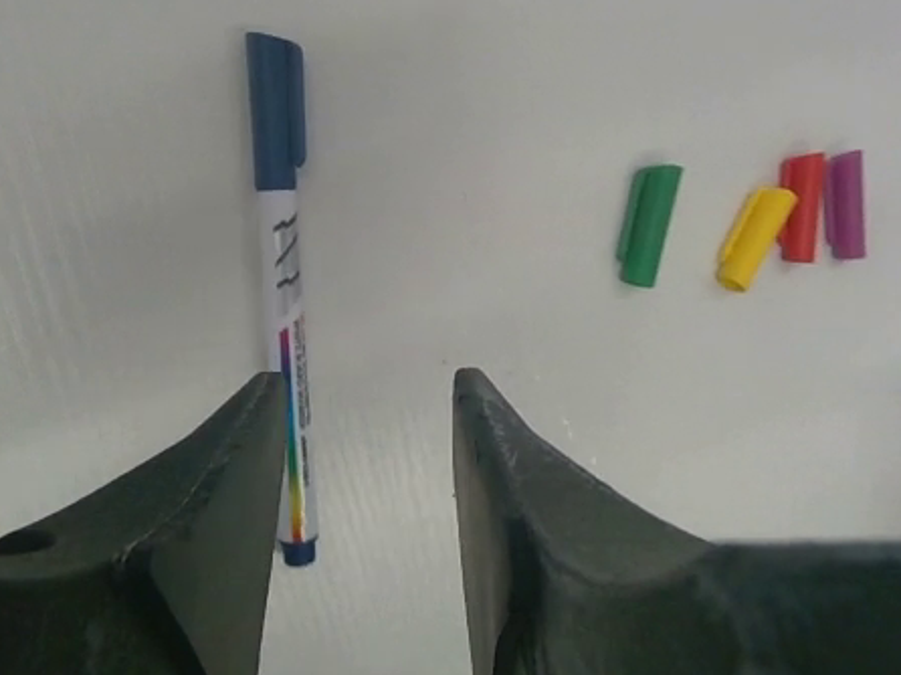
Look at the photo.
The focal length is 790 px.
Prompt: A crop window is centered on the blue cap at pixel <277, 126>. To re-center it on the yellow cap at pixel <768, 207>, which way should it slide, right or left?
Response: right

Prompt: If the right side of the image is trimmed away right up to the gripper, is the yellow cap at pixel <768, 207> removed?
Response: yes

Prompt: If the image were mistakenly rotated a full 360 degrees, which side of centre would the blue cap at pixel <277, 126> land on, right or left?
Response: left

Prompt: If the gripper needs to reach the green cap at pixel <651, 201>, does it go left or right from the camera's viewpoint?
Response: right

